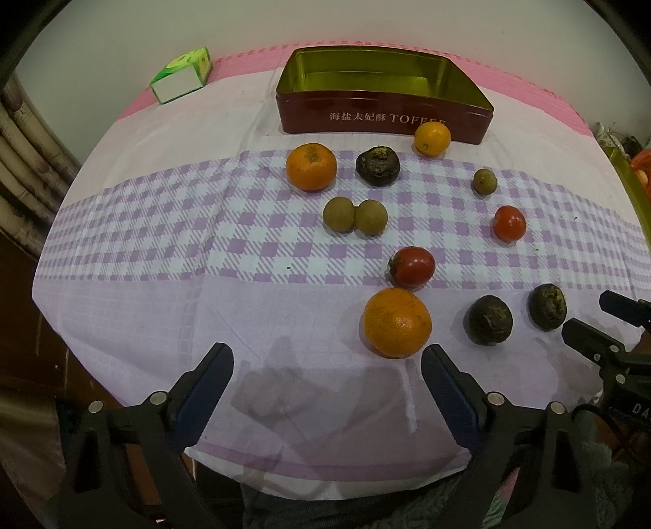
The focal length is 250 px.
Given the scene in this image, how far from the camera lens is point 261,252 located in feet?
0.60

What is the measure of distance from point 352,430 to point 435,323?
9.0 cm

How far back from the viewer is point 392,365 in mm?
150

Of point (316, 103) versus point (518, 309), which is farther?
point (316, 103)

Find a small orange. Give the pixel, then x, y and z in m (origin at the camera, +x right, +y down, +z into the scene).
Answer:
[432,138], at (0.097, -0.127, 0.192)

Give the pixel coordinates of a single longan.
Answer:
(485, 181)

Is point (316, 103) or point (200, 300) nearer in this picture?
point (200, 300)

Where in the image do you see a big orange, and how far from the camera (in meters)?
(397,322), 0.126 meters

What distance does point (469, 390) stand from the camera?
7.1 centimetres

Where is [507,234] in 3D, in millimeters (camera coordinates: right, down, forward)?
(149, -35, 167)

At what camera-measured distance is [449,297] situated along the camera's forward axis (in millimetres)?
165

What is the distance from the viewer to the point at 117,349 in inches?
6.32

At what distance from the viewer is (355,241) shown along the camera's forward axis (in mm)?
184

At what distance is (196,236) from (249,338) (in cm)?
10.5

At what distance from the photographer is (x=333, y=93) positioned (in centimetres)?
18.6

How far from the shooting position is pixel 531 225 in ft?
0.60

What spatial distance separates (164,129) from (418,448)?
47.7 centimetres

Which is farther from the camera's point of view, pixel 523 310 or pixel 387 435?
pixel 523 310

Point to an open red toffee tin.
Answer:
(385,118)

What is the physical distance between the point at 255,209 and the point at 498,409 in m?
0.21

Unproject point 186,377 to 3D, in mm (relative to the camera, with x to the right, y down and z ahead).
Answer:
(-52, 37, 76)
